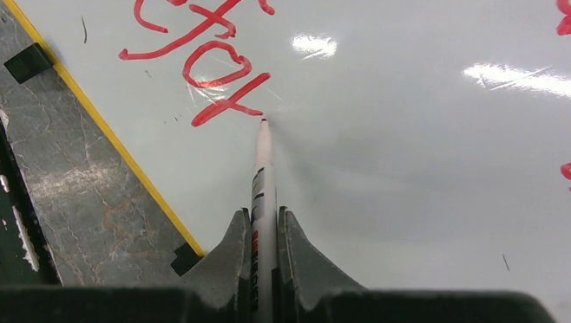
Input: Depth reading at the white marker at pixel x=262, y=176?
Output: 0.152 m
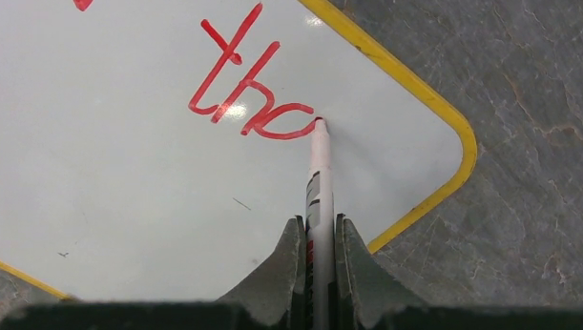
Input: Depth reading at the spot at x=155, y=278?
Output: 0.268 m
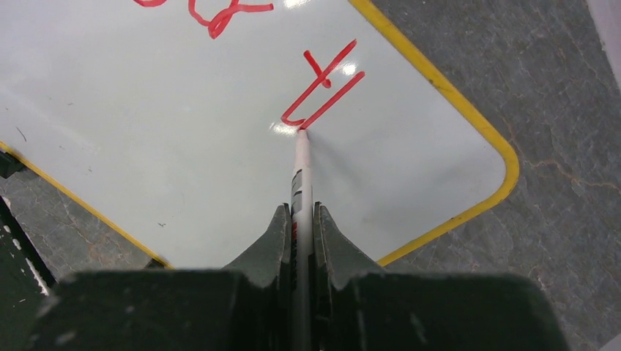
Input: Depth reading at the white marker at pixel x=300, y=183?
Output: 0.144 m
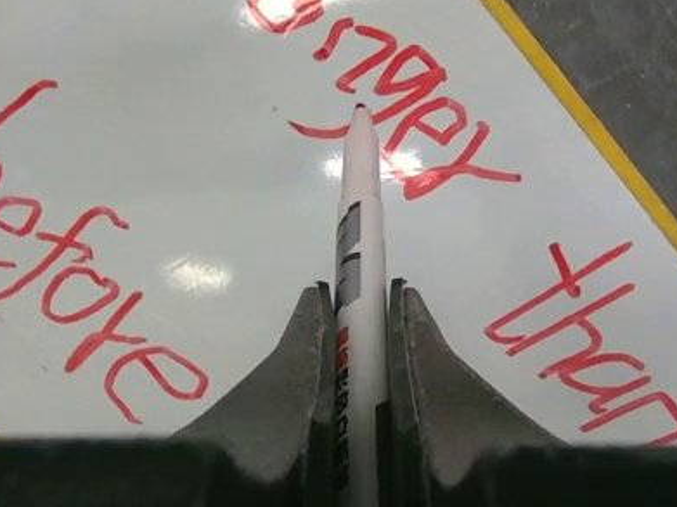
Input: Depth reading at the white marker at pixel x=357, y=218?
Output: 0.152 m
